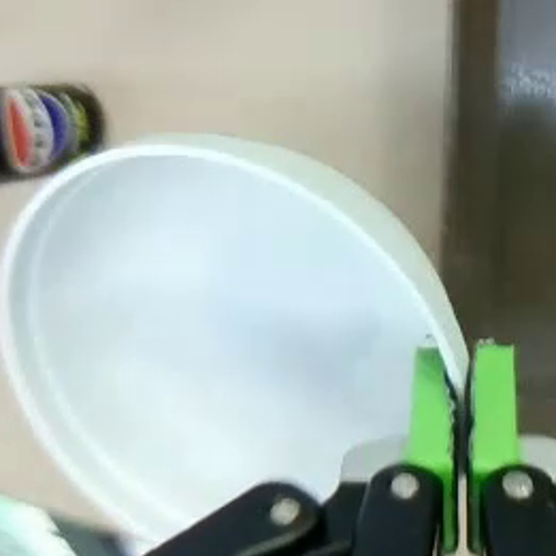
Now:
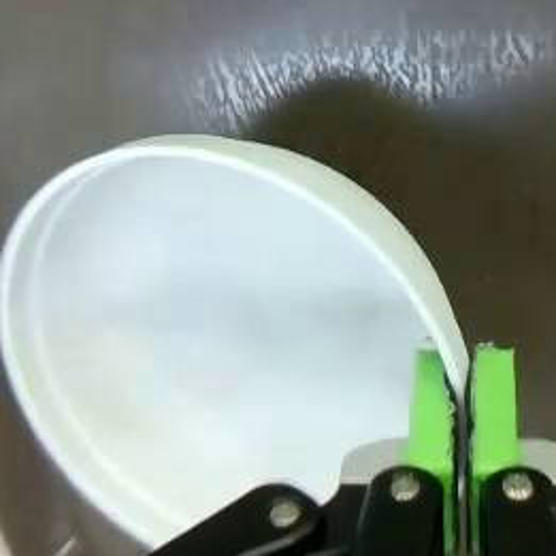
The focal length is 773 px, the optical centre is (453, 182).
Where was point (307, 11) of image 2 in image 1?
out of view
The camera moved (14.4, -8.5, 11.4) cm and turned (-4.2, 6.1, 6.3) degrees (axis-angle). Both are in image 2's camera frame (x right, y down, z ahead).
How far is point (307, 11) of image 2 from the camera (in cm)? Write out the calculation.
In image 1: out of view, so can't triangulate
Estimated depth: about 22.3 cm
